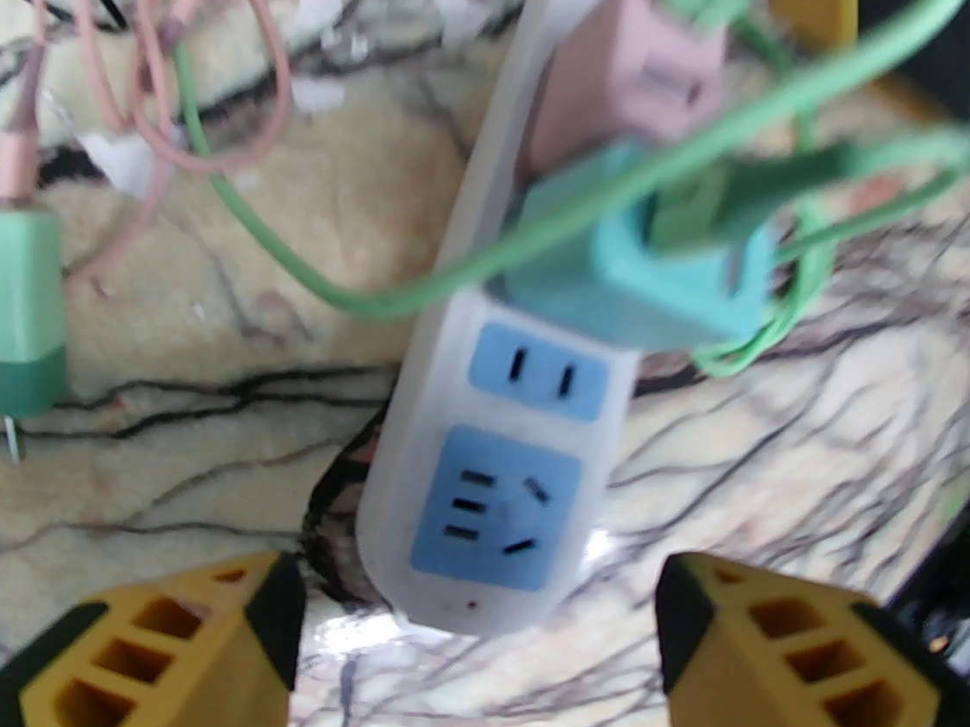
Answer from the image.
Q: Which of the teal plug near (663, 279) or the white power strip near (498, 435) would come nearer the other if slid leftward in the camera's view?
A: the teal plug
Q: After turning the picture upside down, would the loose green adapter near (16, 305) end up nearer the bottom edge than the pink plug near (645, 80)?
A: no
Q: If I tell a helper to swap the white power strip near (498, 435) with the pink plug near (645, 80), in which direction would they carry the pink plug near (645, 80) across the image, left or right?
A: left
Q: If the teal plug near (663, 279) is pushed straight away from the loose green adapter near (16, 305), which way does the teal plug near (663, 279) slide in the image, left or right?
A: right
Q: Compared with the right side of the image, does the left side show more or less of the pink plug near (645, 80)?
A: less
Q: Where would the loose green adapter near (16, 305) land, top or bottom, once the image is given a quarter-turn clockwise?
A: top
